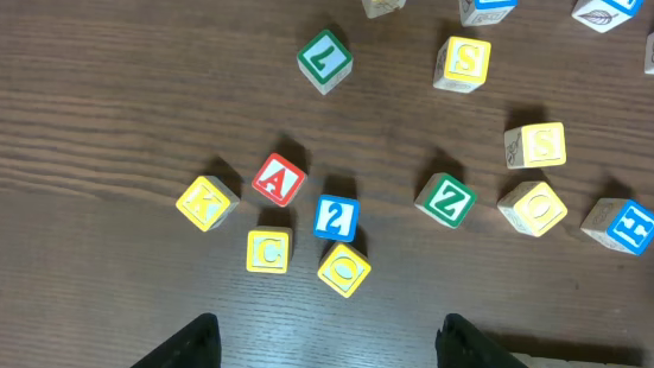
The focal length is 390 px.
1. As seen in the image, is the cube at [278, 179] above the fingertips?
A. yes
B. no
A
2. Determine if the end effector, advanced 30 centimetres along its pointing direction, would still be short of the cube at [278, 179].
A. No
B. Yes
A
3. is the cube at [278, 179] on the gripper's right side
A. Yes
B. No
B
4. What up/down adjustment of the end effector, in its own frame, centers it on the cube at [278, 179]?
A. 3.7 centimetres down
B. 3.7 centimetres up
A
